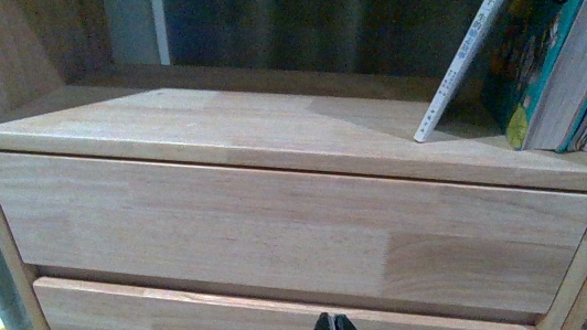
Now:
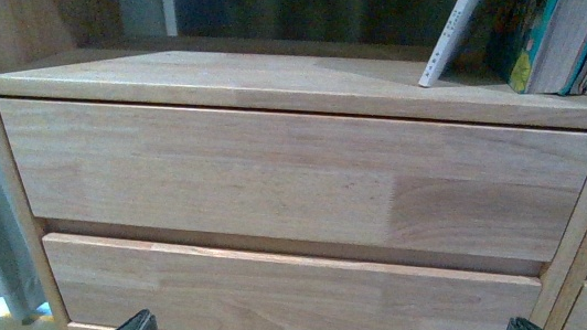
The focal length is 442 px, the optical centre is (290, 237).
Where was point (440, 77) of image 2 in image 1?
[436, 128]
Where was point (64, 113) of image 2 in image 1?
[51, 167]
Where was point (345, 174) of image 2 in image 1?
[339, 230]
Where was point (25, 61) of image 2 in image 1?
[12, 107]
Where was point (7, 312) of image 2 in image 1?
[1, 327]
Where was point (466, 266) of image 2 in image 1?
[461, 315]
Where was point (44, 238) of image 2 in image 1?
[35, 283]
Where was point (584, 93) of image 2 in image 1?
[581, 149]
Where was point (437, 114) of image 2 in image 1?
[432, 174]
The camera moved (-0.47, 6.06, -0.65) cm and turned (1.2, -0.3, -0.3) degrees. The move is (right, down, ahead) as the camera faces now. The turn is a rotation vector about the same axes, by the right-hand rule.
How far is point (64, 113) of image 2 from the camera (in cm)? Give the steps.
In image 1: (51, 167)
Lens distortion: small
With the camera's turn undone = (51, 167) rotated by (-1.2, 0.3, 0.3) degrees = (55, 175)
Disparity in y = 175 − 113 = 62 px
Pixels from centre = 175 − 237 = -62 px
Depth = (focal length × move down − pixels from centre × move ahead) / disparity = (442 × 6.06 − (-62) × (-0.65)) / 62 = (2678.52 − 40.3) / 62 = 2638.22 / 62 = 42.6 cm
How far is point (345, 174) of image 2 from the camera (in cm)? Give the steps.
In image 1: (339, 230)
Lens distortion: small
With the camera's turn undone = (339, 230) rotated by (-1.2, 0.3, 0.3) degrees = (341, 240)
Disparity in y = 240 − 174 = 66 px
Pixels from centre = 240 − 237 = 3 px
Depth = (focal length × move down − pixels from centre × move ahead) / disparity = (442 × 6.06 − 3 × (-0.65)) / 66 = (2678.52 − (-1.95)) / 66 = 2680.47 / 66 = 40.6 cm
